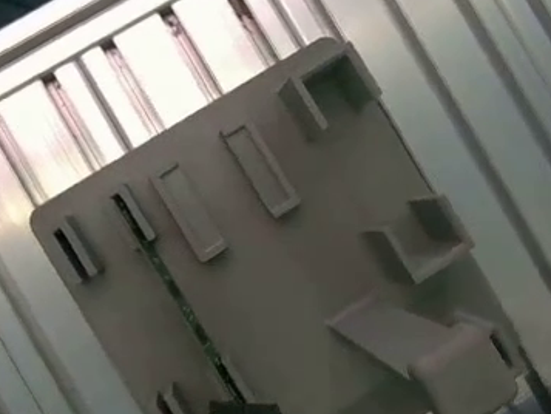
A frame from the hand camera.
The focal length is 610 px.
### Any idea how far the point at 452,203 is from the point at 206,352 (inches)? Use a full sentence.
A straight line from the point at 452,203 to the point at 206,352 would be 6.7 inches long.

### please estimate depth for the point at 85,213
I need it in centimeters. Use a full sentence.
From the viewpoint of this photo, the point at 85,213 is 33.7 centimeters away.

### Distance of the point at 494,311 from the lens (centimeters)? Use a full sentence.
From where the picture was taken, the point at 494,311 is about 37.4 centimeters away.

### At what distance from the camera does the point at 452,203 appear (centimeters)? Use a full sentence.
The point at 452,203 is at a depth of 37.6 centimeters.

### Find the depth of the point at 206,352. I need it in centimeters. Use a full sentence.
The point at 206,352 has a depth from the camera of 33.9 centimeters.

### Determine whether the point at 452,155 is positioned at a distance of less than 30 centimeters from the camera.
No

